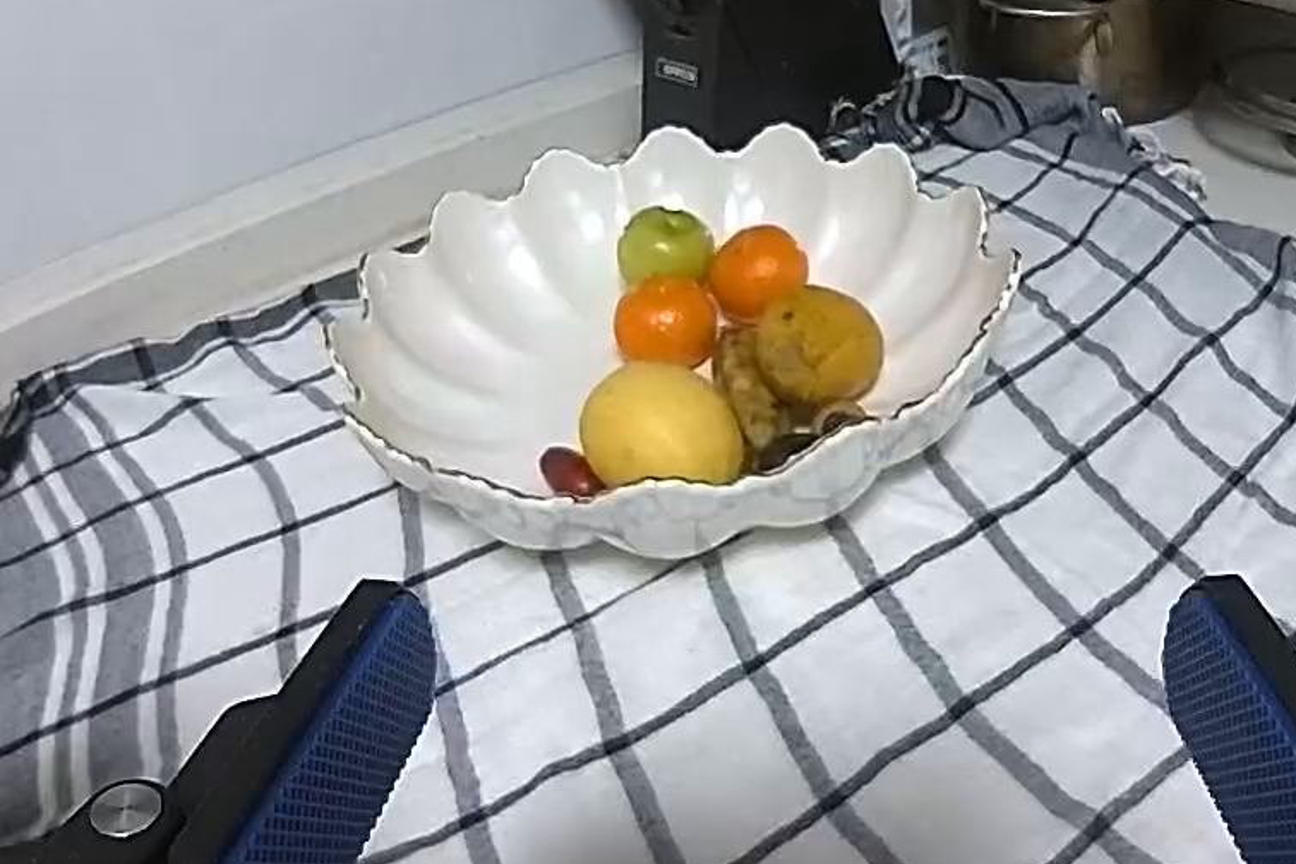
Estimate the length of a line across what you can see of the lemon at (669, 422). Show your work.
Actual size ≈ 5.7 cm
Edges: (578, 425), (735, 420)
Apparent size = √((735 - 578)² + (425 - 420)²) = 157 px
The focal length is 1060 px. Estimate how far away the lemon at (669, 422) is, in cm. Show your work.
Distance from the camera = focal length × actual size / apparent size = 1060 × 5.7 / 157 = 38.5 cm
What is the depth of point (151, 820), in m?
0.067
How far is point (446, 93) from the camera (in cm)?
64.3
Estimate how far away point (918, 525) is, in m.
0.392
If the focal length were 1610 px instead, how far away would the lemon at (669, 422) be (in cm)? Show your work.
Distance from the camera = focal length × actual size / apparent size = 1610 × 5.7 / 157 = 58.5 cm
